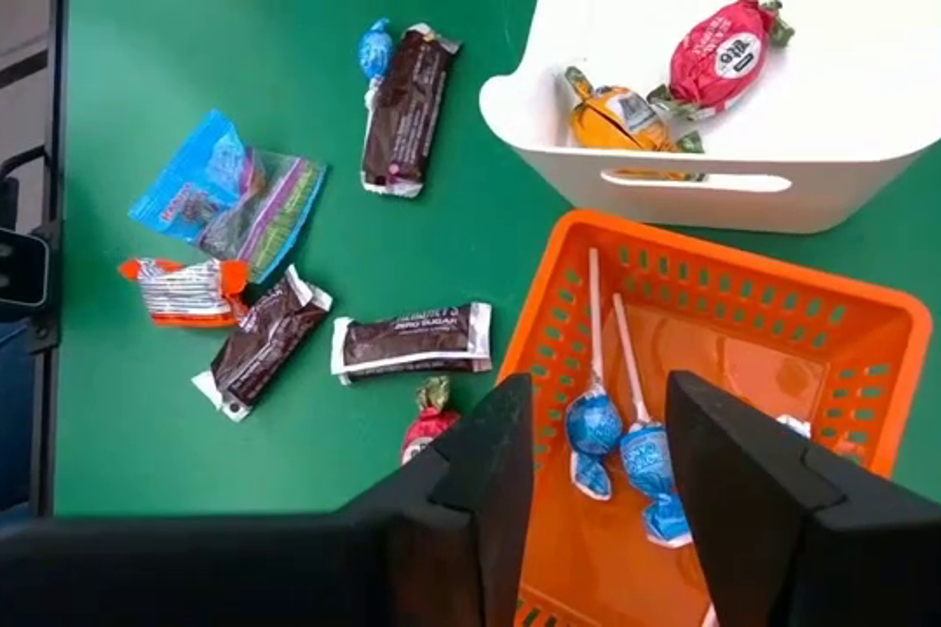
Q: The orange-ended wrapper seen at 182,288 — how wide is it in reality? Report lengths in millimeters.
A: The width of the orange-ended wrapper seen at 182,288 is 30 millimeters.
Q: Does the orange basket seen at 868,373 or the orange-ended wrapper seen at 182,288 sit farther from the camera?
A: For the orange basket seen at 868,373 versus the orange-ended wrapper seen at 182,288, the deeper object is the orange-ended wrapper.
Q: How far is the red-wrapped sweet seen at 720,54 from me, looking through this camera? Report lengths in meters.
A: The distance from the camera to the red-wrapped sweet seen at 720,54 is 0.222 meters.
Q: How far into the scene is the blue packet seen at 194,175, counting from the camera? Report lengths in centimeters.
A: The blue packet seen at 194,175 lies at roughly 29.7 centimeters from the camera.
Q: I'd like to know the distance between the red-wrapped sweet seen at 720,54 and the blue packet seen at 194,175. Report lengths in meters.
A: A string stretched from the red-wrapped sweet seen at 720,54 to the blue packet seen at 194,175 would measure 0.266 meters.
